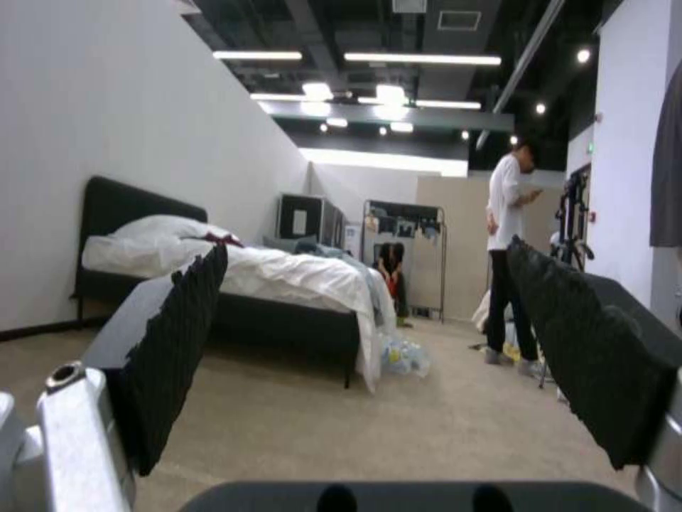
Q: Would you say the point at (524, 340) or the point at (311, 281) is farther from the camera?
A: The point at (524, 340)
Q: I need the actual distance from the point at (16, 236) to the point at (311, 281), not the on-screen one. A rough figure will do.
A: Around 1.7 m
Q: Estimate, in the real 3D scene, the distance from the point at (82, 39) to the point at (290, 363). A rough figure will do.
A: Around 2.1 m
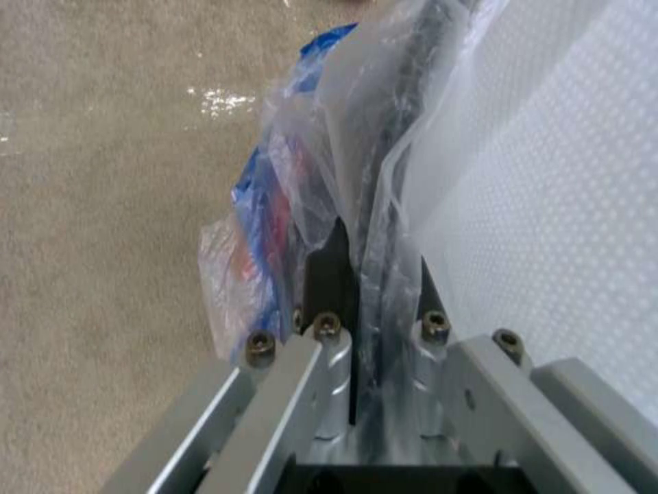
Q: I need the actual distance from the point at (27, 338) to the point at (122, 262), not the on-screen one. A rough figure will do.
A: Around 0.1 m
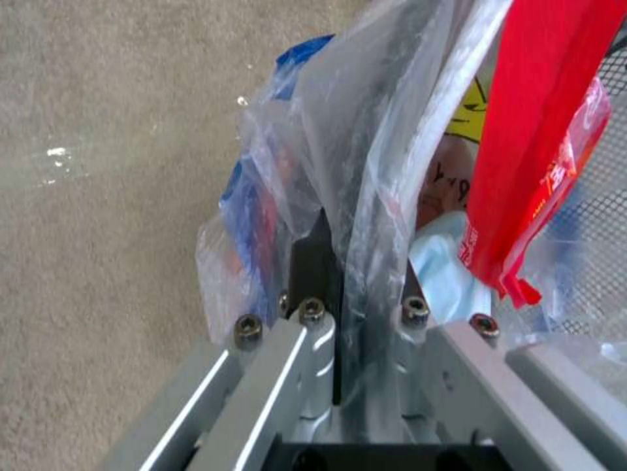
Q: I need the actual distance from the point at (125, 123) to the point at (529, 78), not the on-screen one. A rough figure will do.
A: Around 0.4 m
